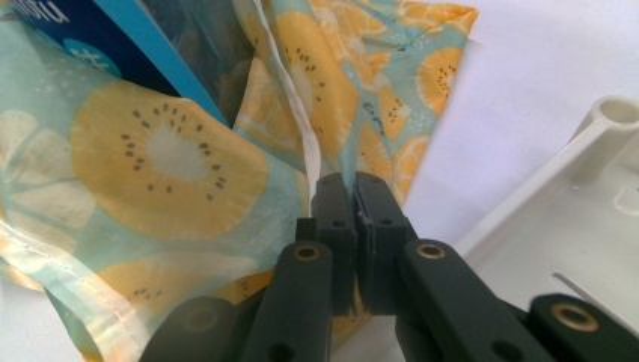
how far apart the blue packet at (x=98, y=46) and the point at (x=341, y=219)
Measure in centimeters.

around 7.2 cm

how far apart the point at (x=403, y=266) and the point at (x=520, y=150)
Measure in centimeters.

around 12.4 cm

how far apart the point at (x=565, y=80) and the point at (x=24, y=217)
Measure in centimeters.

around 23.1 cm

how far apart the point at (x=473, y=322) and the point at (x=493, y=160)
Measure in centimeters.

around 12.8 cm

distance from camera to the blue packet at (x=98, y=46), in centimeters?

around 7.8 cm

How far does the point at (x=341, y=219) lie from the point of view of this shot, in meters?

around 0.082 m

